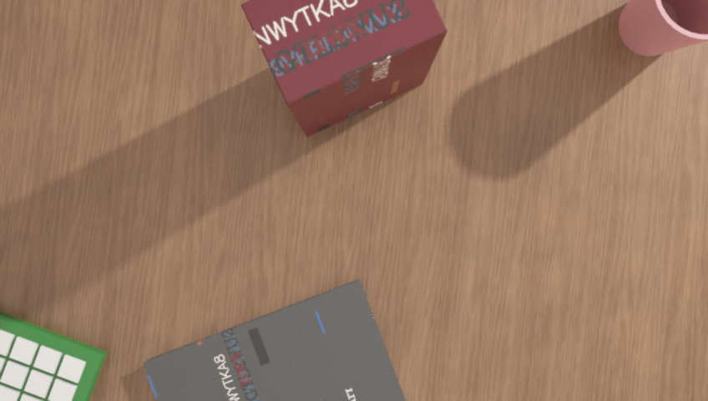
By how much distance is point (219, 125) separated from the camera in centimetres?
63.7

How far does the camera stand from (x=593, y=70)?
2.087 ft

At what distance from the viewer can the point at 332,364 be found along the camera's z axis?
618 mm

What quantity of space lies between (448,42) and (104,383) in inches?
14.53

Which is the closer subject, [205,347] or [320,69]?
[320,69]

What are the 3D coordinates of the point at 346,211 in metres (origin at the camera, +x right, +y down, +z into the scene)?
(-0.006, 0.009, 0.635)

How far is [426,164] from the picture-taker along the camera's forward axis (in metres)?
0.635

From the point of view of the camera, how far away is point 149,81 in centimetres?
63.8

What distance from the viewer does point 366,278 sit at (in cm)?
63.3

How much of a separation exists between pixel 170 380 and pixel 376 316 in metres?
0.160

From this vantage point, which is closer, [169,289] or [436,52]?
[436,52]

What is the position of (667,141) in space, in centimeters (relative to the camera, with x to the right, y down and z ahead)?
(23.9, -4.5, 63.4)

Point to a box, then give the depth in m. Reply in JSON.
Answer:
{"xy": [345, 53], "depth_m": 0.458}

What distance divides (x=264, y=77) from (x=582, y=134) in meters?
0.247

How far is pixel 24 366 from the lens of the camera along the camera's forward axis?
619 millimetres

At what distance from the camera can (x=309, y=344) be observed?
0.618m

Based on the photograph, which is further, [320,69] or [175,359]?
[175,359]
